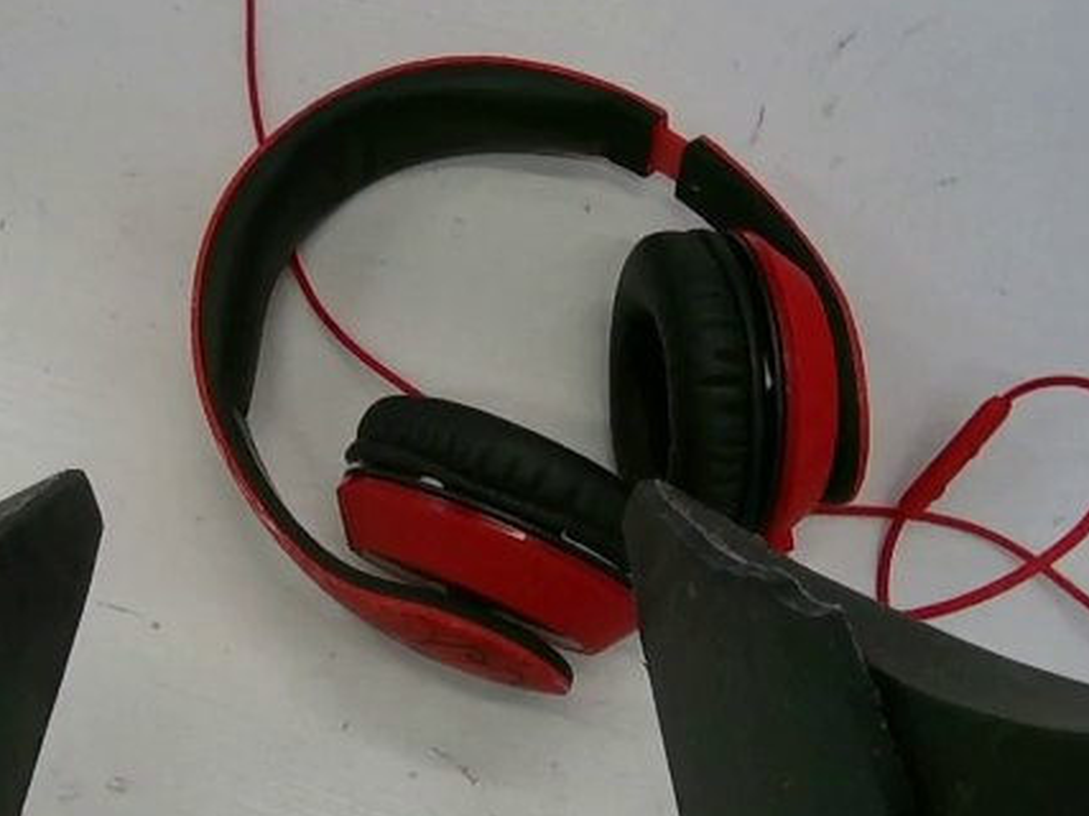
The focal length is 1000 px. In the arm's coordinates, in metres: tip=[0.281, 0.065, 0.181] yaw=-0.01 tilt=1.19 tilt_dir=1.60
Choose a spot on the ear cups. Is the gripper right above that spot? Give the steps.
Ear cups: pixel (478, 534)
Spot straight below the gripper: (408, 580)
Offset right in the image ≈ 0.017 m
Offset up in the image ≈ 0.008 m
Image right, in the arm's axes = (cos(yaw), sin(yaw)) = (cos(-0.01), sin(-0.01)) = (1.000, -0.010)
Image up, in the arm's axes = (-sin(yaw), cos(yaw)) = (0.010, 1.000)
Move = offset right × image right + offset up × image up = 0.017 × (1.000, -0.010) + 0.008 × (0.010, 1.000) = (0.017, 0.008) m
Goal = tip + move = (0.281, 0.065) + (0.017, 0.008) = (0.298, 0.073) m
Length of the move = √(0.017² + 0.008²) = 0.019 m
Lined up (within 0.02 m)? 0.019 < 0.02, so yes
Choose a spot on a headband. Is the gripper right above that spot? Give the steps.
Headband: pixel (427, 98)
Spot straight below the gripper: (408, 580)
Offset right in the image ≈ 0.001 m
Offset up in the image ≈ 0.153 m
Image right, in the arm's axes = (cos(yaw), sin(yaw)) = (cos(-0.01), sin(-0.01)) = (1.000, -0.010)
Image up, in the arm's axes = (-sin(yaw), cos(yaw)) = (0.010, 1.000)
Move = offset right × image right + offset up × image up = 0.001 × (1.000, -0.010) + 0.153 × (0.010, 1.000) = (0.003, 0.153) m
Goal = tip + move = (0.281, 0.065) + (0.003, 0.153) = (0.284, 0.218) m
Length of the move = √(0.003² + 0.153²) = 0.153 m
Lined up (within 0.02 m)? 0.153 ≥ 0.02, so no
